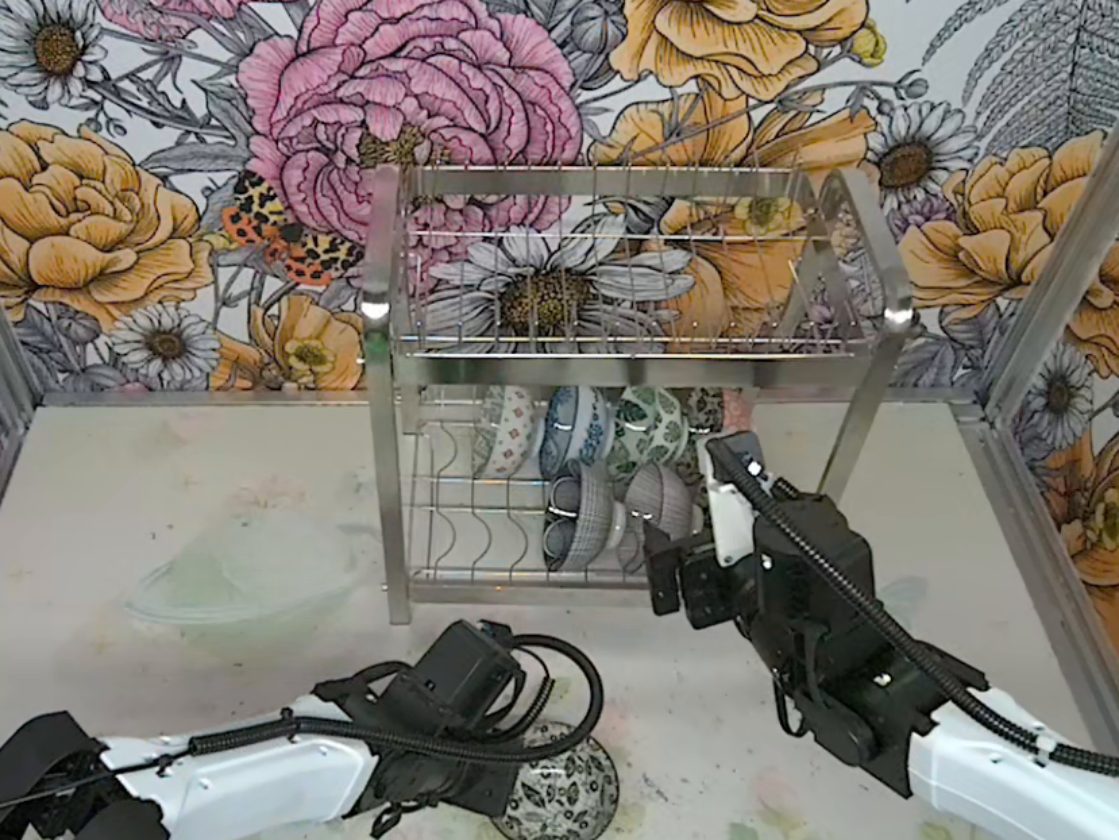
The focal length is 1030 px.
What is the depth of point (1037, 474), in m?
1.217
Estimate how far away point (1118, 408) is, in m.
1.067
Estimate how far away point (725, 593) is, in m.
0.727
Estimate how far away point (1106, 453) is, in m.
1.086
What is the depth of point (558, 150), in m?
1.021
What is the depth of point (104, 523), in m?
1.098
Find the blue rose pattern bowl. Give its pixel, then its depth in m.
(556, 409), 1.144 m
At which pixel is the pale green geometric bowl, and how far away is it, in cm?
(508, 407), 104.0 cm
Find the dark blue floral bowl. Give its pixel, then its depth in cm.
(560, 493), 106.1 cm
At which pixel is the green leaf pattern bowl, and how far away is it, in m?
(655, 427), 1.043 m
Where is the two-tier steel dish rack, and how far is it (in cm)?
(560, 345), 122.1 cm
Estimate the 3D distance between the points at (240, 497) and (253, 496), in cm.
1.7
